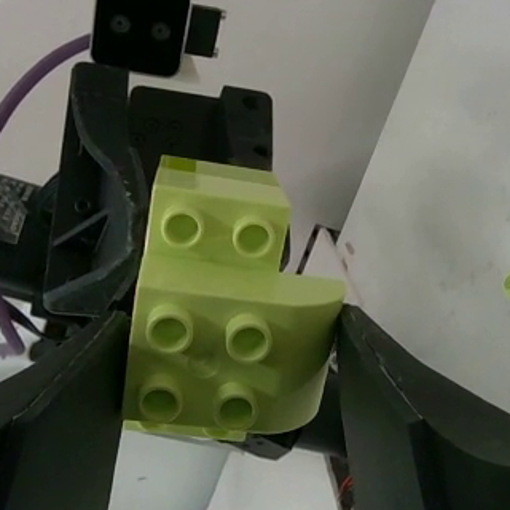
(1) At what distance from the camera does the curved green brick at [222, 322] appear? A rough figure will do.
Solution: ~5 in.
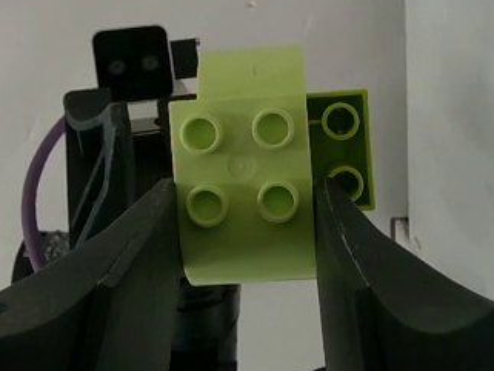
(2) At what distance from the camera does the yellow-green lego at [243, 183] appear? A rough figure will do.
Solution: ~6 in.
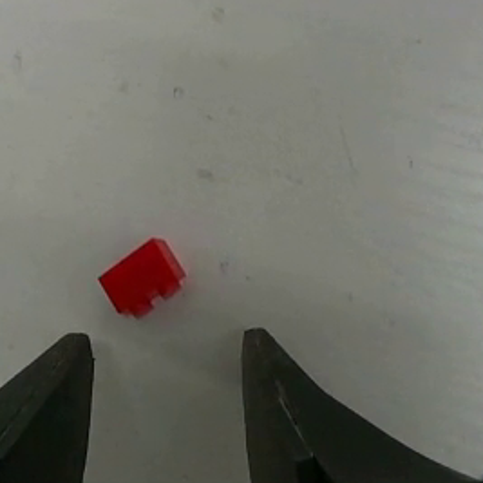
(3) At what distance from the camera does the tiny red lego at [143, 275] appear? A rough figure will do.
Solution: ~6 in.
